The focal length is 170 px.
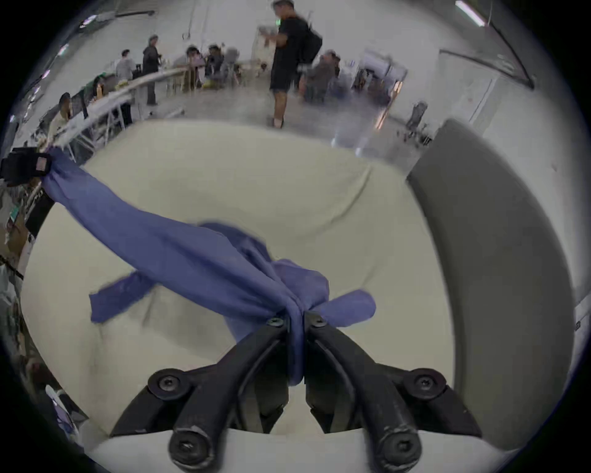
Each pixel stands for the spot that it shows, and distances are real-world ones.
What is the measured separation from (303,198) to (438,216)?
0.634 meters

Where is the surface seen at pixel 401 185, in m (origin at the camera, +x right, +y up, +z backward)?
(0.587, 0.281, -0.830)

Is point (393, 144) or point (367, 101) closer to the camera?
point (393, 144)

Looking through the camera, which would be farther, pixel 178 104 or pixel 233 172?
pixel 178 104

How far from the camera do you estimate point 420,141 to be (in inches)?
134.77

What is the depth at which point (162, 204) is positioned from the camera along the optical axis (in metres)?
0.449

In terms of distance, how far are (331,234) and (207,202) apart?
0.395 metres

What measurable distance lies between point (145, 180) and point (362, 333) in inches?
34.44

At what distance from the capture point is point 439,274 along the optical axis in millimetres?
534

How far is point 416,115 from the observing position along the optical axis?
283.2cm

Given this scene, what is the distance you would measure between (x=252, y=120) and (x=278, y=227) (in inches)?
86.44

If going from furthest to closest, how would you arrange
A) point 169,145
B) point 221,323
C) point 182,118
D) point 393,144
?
point 393,144
point 182,118
point 169,145
point 221,323

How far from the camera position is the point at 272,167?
0.652 metres

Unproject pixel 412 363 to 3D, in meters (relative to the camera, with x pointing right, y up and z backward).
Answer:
(0.326, -0.356, -0.331)

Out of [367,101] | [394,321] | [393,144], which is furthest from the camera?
[367,101]

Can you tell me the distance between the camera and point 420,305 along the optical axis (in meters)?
0.442

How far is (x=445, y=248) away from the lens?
1.838 feet

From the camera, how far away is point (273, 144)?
0.764m

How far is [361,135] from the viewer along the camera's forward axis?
259.6cm

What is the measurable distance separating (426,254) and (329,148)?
70.3cm

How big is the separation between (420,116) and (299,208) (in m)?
4.656

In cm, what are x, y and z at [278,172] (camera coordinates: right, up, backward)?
(-6.5, 24.7, -64.1)

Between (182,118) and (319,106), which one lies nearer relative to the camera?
(182,118)
